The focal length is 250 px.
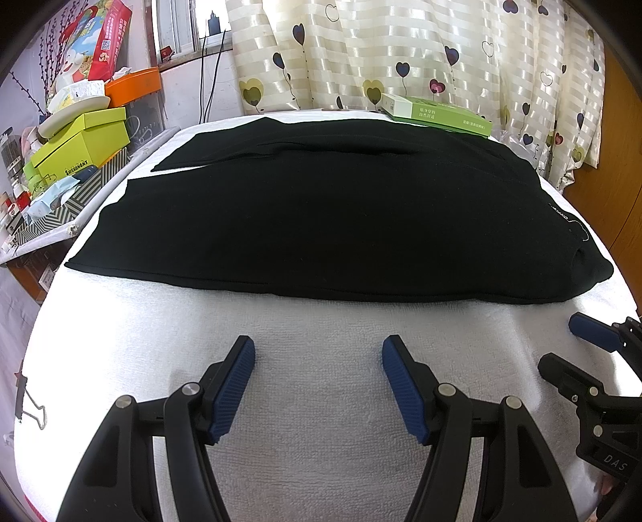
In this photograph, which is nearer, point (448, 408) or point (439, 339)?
point (448, 408)

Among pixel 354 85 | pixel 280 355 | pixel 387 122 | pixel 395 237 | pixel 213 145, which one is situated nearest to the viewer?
pixel 280 355

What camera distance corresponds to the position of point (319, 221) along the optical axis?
17.3 centimetres

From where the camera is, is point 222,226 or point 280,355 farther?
point 222,226

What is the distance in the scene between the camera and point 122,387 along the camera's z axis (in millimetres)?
98

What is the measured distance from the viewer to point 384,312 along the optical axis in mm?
133

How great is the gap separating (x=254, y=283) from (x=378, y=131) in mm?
283

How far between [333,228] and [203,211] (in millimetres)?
112

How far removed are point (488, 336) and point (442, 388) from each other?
7.7 cm

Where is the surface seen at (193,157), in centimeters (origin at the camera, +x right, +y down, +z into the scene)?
(-17.2, -16.5, 28.4)

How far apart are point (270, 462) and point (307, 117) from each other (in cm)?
50.1

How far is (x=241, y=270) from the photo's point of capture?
14.7 cm

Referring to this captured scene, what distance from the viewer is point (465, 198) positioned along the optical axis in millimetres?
191

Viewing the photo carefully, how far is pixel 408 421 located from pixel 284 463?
5.6 cm

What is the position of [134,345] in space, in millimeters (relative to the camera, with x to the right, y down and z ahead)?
(-112, 42, 117)

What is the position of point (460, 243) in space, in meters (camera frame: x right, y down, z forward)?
(0.104, -0.023, 0.156)

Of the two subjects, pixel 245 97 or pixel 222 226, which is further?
pixel 245 97

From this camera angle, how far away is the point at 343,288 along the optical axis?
0.452 feet

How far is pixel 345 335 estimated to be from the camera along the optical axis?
0.410ft

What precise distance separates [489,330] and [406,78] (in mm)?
651

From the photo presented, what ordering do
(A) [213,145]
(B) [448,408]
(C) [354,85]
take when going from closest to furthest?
1. (B) [448,408]
2. (A) [213,145]
3. (C) [354,85]

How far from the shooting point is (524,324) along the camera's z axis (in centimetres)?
12.0

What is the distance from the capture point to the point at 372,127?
31.3 cm
